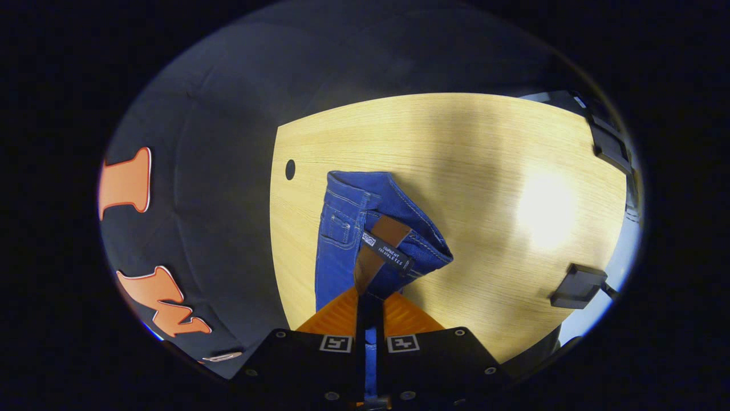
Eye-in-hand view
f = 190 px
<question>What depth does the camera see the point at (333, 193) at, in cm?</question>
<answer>Approx. 30.4 centimeters</answer>
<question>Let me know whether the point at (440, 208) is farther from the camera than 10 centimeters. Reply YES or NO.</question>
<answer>YES</answer>
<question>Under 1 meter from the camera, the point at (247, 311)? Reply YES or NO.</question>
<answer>YES</answer>
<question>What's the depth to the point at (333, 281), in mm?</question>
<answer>Approx. 338 millimeters</answer>
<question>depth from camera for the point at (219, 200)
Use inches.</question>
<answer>Approx. 15.7 inches</answer>
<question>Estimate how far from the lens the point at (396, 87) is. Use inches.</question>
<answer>Approx. 21.3 inches</answer>
